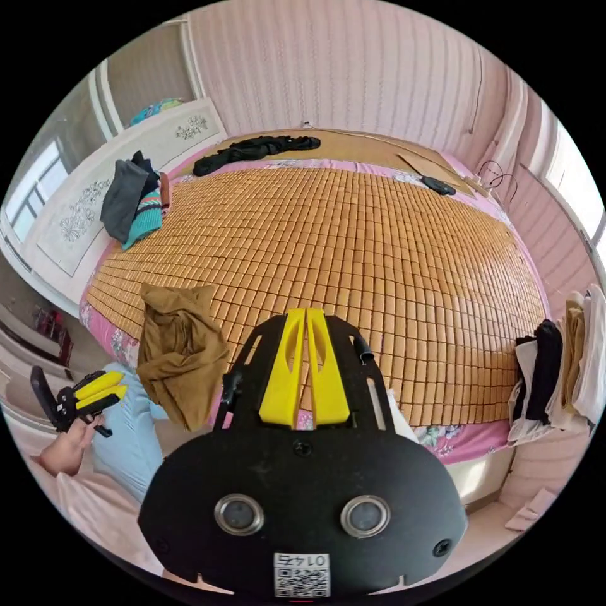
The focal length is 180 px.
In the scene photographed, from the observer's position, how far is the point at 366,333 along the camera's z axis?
1.232ft

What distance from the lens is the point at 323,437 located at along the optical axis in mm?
47
